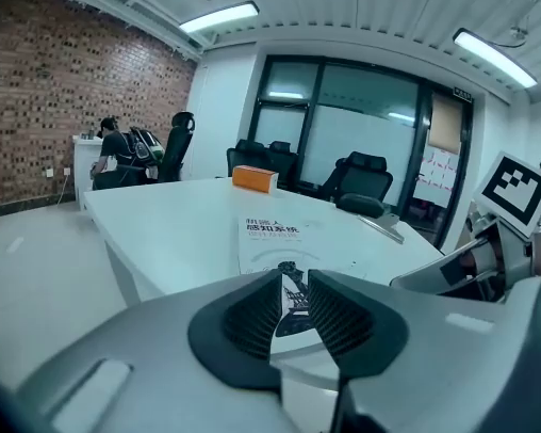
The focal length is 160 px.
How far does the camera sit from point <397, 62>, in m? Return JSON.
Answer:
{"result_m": 1.12}
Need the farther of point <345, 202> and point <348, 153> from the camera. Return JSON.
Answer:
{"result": "point <348, 153>"}
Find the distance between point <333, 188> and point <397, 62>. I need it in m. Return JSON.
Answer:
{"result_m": 2.05}
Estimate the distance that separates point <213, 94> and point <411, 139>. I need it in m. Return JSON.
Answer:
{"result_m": 3.18}
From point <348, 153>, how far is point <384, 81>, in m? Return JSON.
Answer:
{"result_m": 1.27}
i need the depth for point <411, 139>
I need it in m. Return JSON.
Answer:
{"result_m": 1.56}
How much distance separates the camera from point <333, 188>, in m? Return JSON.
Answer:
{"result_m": 1.73}
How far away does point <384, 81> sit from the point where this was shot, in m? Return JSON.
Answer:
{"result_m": 1.45}
